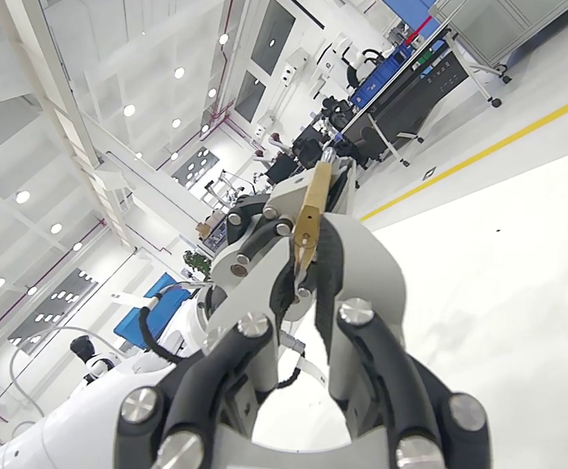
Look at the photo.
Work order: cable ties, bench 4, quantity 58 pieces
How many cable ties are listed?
The work order lists 58 pieces.
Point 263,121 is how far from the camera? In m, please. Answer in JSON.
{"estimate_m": 5.8}
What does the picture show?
A tilted view past a robot gripper's black and grey fingers, which hold a slim brass-coloured object in a bright white hall with desks and other equipment.
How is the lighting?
Bright, with a washed-out white floor
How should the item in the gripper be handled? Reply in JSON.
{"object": "slim brass-coloured item", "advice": "Keep a steady, moderate grip and move slowly so it doesn't slip or twist."}
